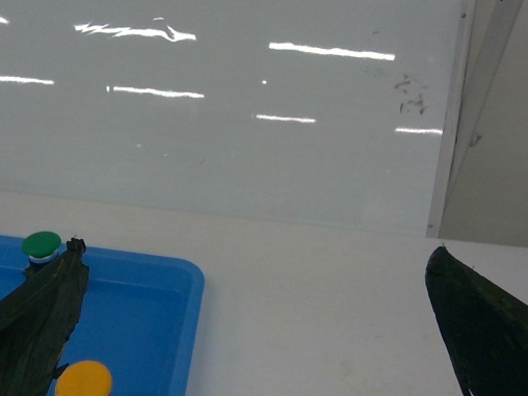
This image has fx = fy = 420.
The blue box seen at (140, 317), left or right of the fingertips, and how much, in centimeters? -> Left 9.4 cm
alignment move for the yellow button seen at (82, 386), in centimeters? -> Left 10.4 cm / down 20.2 cm
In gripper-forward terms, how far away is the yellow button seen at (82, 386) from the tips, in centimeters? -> 9.7 cm
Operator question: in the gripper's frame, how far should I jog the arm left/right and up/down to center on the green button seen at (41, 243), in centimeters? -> Left 19.1 cm / down 20.2 cm
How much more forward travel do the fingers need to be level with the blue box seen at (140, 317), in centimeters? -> 22.5 cm
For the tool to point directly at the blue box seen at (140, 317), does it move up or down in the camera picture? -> Down
